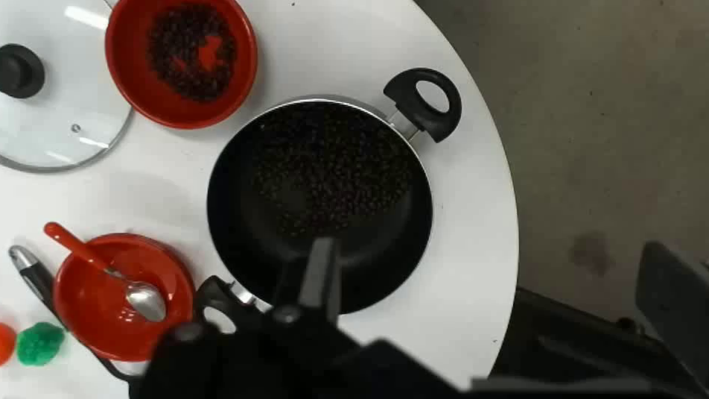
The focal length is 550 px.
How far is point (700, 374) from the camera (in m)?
0.131
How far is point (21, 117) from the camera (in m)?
0.649
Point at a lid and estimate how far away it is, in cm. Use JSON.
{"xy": [59, 78], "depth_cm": 63.6}
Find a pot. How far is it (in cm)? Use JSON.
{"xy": [379, 256], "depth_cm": 67.0}
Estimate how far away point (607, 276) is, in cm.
155.3
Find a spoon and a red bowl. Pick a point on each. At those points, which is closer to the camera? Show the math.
Spoon: at (145, 301), depth ≈ 68.3 cm
Red bowl: at (124, 74), depth ≈ 59.2 cm
Comparison: 59.2 < 68.3
Answer: red bowl
